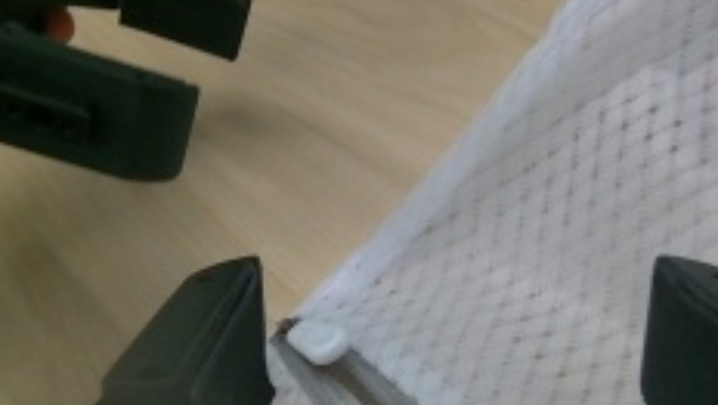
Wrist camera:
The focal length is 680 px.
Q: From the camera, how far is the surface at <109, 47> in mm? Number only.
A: 336
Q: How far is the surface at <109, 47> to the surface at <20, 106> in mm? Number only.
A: 185
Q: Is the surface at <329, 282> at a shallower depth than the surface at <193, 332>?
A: Nope
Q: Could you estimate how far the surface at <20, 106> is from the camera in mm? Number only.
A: 163
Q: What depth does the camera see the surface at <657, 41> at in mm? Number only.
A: 172
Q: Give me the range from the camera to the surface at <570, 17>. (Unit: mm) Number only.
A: 184
